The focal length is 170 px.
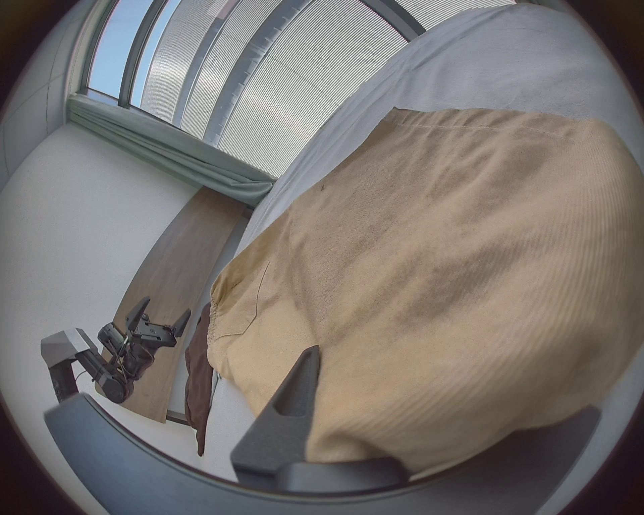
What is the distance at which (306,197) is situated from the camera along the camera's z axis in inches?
10.57

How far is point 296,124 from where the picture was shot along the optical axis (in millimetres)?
931

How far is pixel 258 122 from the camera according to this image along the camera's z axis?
0.889m

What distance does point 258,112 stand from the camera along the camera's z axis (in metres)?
0.846

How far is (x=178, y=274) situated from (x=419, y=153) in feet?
3.687

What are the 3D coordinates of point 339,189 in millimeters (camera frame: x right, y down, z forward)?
(23, -86, 211)

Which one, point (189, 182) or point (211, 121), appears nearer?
point (211, 121)

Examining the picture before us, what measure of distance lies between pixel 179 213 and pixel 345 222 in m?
1.266

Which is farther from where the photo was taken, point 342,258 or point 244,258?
point 244,258

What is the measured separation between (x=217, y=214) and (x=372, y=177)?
1264 millimetres

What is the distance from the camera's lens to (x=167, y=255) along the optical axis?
31.48 inches

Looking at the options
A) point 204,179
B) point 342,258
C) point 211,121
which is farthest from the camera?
point 204,179

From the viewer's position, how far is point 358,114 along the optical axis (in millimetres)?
319

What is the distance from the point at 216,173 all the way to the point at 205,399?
4.145 feet

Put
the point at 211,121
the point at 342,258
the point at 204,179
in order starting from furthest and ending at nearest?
the point at 204,179
the point at 211,121
the point at 342,258

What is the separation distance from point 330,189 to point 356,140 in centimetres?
10.3

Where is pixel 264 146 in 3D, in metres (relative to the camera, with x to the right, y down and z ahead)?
(-0.382, -0.749, 1.018)

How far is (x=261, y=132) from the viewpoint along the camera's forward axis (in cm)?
94.2

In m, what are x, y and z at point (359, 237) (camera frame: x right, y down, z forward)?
(0.034, -0.018, 0.151)

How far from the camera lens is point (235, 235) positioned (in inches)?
45.19

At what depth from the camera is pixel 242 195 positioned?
3.760ft

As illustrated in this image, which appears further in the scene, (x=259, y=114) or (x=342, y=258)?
(x=259, y=114)

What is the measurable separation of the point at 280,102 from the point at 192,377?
133.4 centimetres
